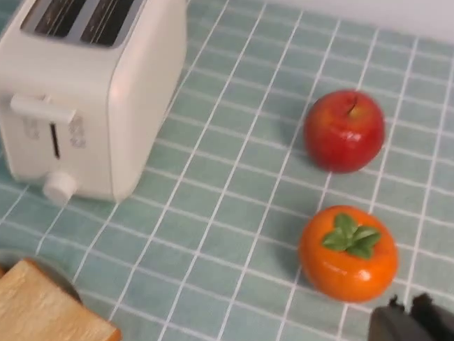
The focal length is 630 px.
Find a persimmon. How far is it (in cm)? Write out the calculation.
Position in the image: (348, 254)
Edge pixels: (301, 235), (395, 274)
Span in pixels = sqrt((395 - 301)**2 + (274 - 235)**2) = 102 px
True span ~ 8.4 cm
Distance from the camera = focal length * true span / span in pixels = 630 * 8.4 / 102 = 51.9 cm
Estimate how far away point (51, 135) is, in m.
0.568
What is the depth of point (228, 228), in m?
0.632
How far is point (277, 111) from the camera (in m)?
0.727
